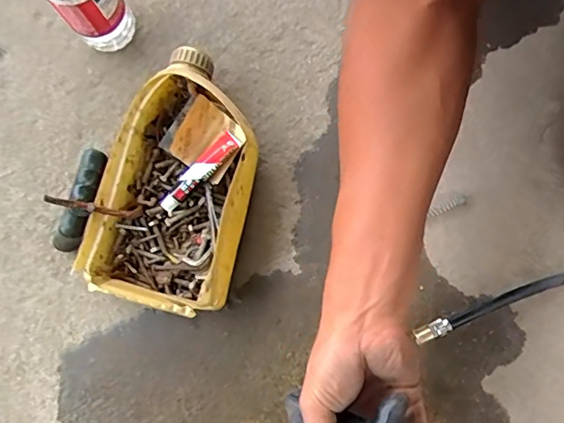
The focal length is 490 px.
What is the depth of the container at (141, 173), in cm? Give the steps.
Opposite edges: (206, 53), (132, 302)
Real size ≈ 26.1 cm
Size in the image = √((206 - 132)² + (302 - 53)²) = 260 px
Distance = focal length · real size / size in the image = 490 · 26.1 / 260 = 49.2 cm
